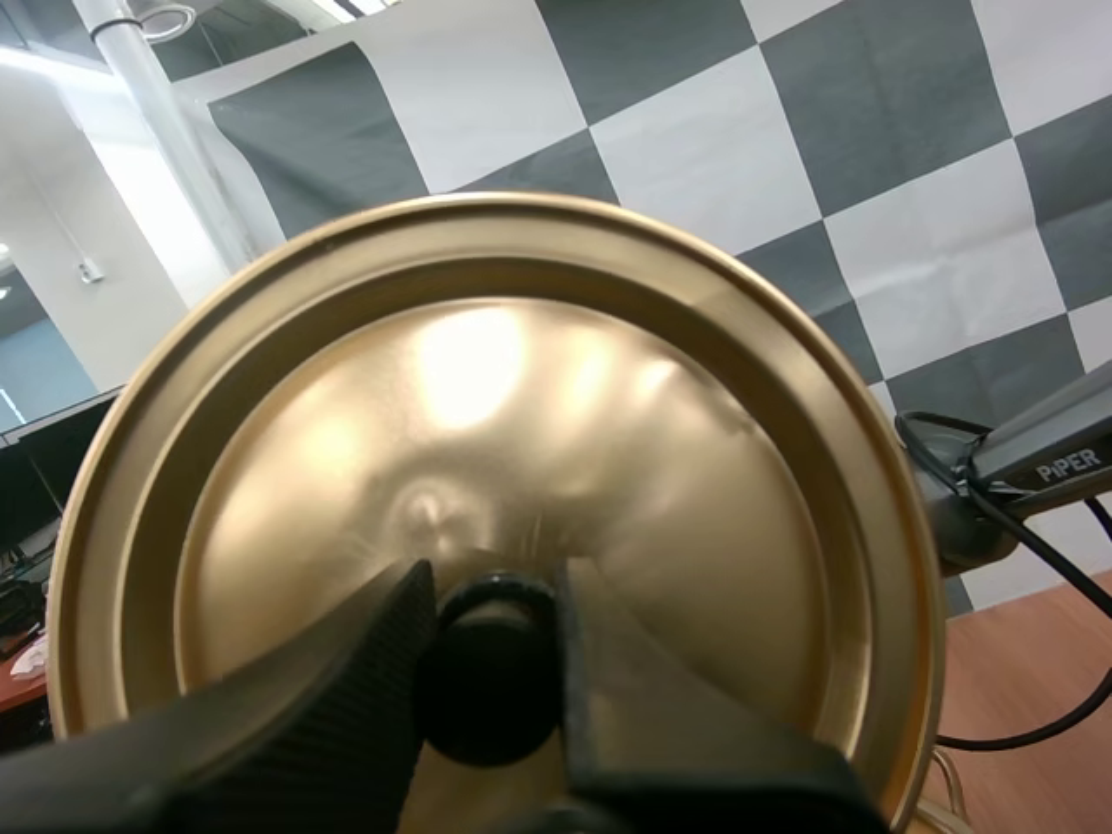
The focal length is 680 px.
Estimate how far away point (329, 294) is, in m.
0.145
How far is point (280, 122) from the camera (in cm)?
61.6
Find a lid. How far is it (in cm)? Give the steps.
Location: (476, 383)
Opposite edges: (95, 441), (926, 532)
Size in the image = √((926 − 95)² + (532 − 441)²) = 836 px
Real size ≈ 17.3 cm
Distance = focal length × real size ÷ size in the image = 680 × 17.3 ÷ 836 = 14.1 cm
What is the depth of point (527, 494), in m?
0.143
